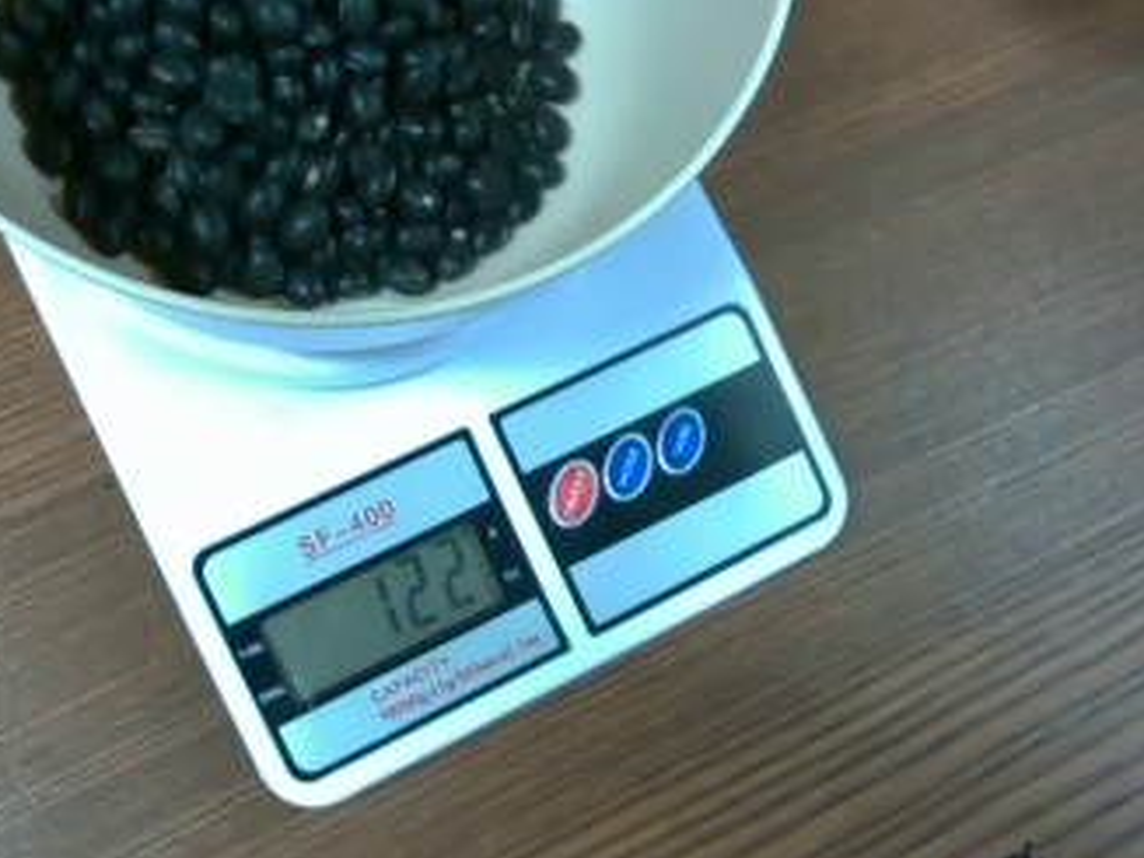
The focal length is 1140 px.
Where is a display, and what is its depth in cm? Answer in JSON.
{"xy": [428, 586], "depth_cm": 25.6}
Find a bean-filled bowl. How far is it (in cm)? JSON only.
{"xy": [320, 103], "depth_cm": 23.6}
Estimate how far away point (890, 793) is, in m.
0.28
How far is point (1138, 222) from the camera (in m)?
0.32
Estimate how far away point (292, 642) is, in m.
0.25
